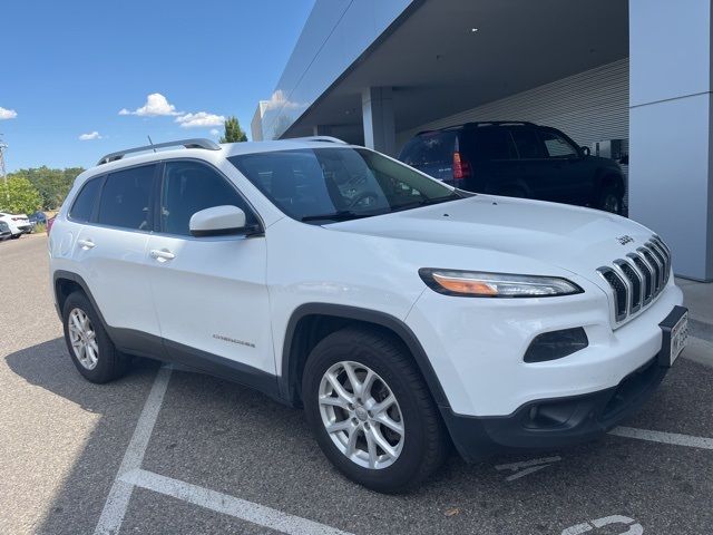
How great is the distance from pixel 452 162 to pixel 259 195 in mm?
5296

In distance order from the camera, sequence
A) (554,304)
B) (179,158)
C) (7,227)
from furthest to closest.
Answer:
(7,227) > (179,158) > (554,304)

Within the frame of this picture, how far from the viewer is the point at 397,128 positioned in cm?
3253

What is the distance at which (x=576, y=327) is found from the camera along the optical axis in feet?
7.88

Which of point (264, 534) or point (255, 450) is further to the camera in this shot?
point (255, 450)

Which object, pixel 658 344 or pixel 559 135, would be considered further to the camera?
pixel 559 135

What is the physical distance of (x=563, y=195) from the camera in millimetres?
9352

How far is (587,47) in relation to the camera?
511 inches

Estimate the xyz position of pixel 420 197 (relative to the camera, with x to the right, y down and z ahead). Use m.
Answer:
(0.42, -0.46, 3.88)

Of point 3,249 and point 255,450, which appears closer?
point 255,450

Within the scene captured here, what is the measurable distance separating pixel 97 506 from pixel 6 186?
1778 inches

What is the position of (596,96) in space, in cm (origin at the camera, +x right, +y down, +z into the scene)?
(653, -465, 1595)

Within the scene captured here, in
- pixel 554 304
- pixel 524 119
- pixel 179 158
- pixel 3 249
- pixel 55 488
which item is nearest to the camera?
pixel 554 304

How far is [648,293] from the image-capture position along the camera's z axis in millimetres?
2928

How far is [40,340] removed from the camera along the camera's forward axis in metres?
6.53

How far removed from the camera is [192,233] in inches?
127

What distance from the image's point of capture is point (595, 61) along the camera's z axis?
14.8 meters

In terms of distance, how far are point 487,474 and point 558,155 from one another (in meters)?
7.31

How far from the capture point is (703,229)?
564 cm

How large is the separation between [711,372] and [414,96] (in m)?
17.3

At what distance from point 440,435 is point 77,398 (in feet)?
10.7

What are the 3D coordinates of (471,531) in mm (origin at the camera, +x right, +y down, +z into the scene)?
(506, 1155, 2572)

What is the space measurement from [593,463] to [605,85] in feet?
48.6
